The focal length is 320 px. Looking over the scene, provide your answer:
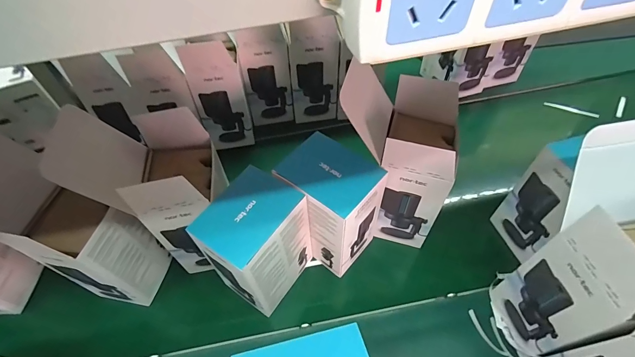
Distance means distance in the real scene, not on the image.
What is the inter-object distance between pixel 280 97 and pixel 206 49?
0.255m

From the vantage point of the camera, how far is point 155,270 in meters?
0.623

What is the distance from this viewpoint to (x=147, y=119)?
0.528 meters

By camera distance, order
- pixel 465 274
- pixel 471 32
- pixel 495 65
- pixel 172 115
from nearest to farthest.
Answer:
pixel 471 32
pixel 172 115
pixel 465 274
pixel 495 65

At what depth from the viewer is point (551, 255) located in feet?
1.495

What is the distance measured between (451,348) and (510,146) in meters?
0.999

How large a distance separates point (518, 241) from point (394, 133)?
33.9cm

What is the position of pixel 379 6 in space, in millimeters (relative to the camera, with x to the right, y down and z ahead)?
(22, -63, 123)

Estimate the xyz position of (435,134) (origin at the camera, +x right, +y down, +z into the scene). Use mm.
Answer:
(206, -76, 587)

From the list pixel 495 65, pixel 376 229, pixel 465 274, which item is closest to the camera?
pixel 376 229

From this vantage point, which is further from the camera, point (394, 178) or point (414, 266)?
point (414, 266)

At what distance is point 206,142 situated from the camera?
57.1 centimetres

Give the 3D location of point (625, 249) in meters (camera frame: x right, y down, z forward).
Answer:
(0.321, 0.076, 0.357)

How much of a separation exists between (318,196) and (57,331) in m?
0.649

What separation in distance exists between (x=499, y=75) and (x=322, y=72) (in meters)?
0.513

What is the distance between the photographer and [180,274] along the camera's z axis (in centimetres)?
65.6

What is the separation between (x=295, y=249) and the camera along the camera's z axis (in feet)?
1.834

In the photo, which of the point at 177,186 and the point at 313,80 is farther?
the point at 313,80

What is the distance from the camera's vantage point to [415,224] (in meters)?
0.617

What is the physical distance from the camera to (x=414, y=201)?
567 mm

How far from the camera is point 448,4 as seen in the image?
12.9 cm

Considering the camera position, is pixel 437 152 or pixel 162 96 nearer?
pixel 437 152

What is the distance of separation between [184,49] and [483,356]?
770 mm
